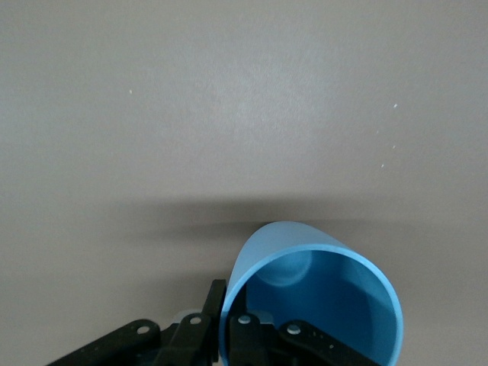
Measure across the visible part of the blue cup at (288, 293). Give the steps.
True size ~ 7.6 cm
Edge pixels: (227, 293), (396, 294)
Apparent size = sqrt((396 - 227)**2 + (294 - 293)**2) = 169 px
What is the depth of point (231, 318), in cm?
12.0
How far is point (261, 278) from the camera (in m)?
0.218
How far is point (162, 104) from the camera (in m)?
0.206
